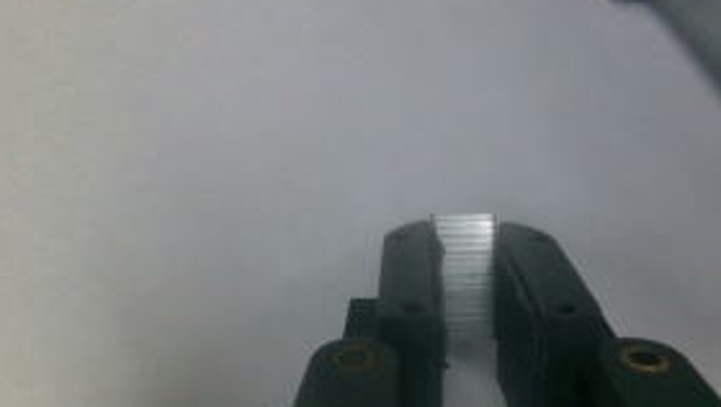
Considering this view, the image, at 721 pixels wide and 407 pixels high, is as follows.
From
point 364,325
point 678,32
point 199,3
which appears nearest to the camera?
point 364,325

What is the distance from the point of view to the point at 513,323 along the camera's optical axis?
0.079 meters

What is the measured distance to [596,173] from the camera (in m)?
0.119

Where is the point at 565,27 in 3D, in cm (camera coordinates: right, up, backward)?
(4.8, 4.1, -12.9)

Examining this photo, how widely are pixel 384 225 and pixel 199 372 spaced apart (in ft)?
0.169

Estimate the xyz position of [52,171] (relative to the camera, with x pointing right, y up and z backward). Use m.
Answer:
(-0.074, 0.007, -0.142)

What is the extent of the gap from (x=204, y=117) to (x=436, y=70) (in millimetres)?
56

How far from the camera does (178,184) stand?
136 millimetres

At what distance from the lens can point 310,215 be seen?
0.128 m

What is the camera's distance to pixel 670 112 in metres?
0.120

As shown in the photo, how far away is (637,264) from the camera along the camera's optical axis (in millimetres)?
113

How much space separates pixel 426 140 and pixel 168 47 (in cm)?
6.9

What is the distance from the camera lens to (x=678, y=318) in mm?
109

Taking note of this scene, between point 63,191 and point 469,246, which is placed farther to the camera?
point 63,191

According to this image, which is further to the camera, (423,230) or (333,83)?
(333,83)

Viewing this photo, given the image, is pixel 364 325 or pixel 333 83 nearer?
pixel 364 325

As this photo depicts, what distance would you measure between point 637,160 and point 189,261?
0.337 ft

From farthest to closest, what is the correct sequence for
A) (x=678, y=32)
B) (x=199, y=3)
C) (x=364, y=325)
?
(x=199, y=3) > (x=678, y=32) > (x=364, y=325)

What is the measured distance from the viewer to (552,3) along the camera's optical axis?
13.1 centimetres

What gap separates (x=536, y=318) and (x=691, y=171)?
7.0 cm

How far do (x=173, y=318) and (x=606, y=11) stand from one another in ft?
0.399

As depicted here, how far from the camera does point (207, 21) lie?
0.146m

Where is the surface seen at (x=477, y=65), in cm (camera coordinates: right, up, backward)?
(2.8, 3.2, -13.0)
